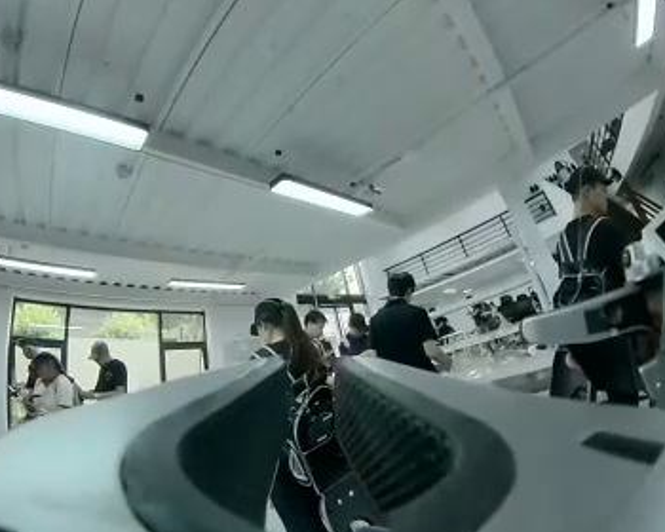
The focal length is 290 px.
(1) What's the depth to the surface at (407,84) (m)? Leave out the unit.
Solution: 1.85
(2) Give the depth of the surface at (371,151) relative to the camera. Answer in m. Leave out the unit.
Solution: 2.56
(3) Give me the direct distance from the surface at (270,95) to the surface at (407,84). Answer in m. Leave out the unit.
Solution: 1.03
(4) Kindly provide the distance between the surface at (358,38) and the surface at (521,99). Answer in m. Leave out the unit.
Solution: 1.84
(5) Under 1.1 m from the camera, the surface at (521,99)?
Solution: no
